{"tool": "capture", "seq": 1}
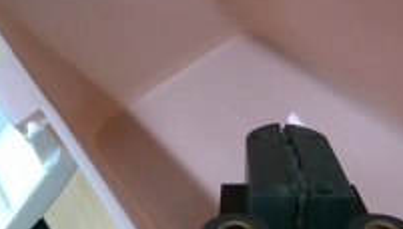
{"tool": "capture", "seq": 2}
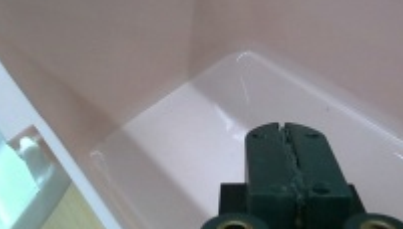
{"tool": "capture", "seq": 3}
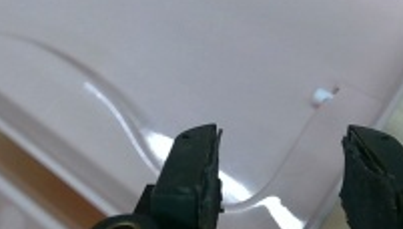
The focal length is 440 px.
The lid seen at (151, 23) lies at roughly 191 millimeters from the camera.
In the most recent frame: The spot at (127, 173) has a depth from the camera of 157 millimeters.
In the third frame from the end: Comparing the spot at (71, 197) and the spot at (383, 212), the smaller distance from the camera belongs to the spot at (383, 212).
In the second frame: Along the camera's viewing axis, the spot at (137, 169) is 274 millimeters out.
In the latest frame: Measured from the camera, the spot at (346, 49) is 170 millimeters away.
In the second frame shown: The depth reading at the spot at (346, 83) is 256 millimeters.
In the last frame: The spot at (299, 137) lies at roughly 150 millimeters from the camera.
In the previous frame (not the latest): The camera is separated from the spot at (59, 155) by 112 millimeters.
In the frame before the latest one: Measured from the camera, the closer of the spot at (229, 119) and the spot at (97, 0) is the spot at (97, 0).
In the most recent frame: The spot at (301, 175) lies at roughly 140 millimeters from the camera.
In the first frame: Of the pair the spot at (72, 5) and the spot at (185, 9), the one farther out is the spot at (185, 9).
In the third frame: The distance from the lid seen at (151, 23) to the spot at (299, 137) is 83 millimeters.
